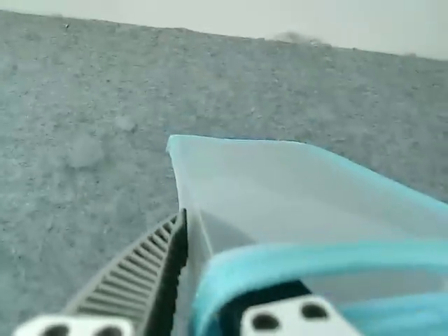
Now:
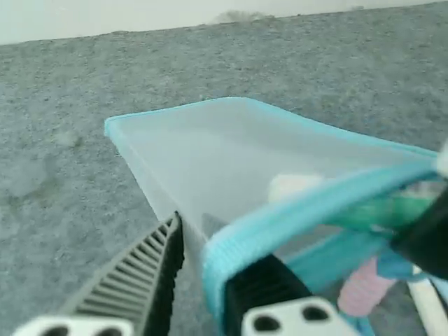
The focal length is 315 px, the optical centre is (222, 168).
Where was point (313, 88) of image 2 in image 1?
[356, 124]
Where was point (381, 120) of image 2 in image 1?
[415, 169]
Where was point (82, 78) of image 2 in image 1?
[143, 67]
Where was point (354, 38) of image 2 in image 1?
[402, 83]
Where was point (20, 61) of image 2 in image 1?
[87, 37]
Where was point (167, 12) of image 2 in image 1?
[231, 21]
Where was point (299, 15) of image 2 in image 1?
[354, 48]
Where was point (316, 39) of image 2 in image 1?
[366, 76]
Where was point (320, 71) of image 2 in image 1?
[365, 109]
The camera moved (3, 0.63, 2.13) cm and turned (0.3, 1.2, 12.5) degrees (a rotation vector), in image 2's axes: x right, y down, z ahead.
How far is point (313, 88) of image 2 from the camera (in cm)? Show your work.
Same point in image 1: (356, 124)
Lens distortion: small
With the camera's turn undone = (356, 124) rotated by (-0.3, -1.2, -12.5) degrees = (336, 99)
Shift in x = 336 - 313 = 23 px
Pixels from centre = 336 - 222 = 114 px
Depth = (focal length * move right - pixels from centre * move ahead) / shift = (315 * 3 - 114 * 2.13) / 23 = (945 - 242.82) / 23 = 702.18 / 23 = 30.5 cm
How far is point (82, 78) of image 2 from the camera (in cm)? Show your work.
Same point in image 1: (143, 67)
Lens distortion: small
With the camera's turn undone = (143, 67) rotated by (-0.3, -1.2, -12.5) degrees = (116, 88)
Shift in x = 116 - 82 = 34 px
Pixels from centre = 116 - 222 = -106 px
Depth = (focal length * move right - pixels from centre * move ahead) / shift = (315 * 3 - (-106) * 2.13) / 34 = (945 - (-225.78)) / 34 = 1170.78 / 34 = 34.4 cm
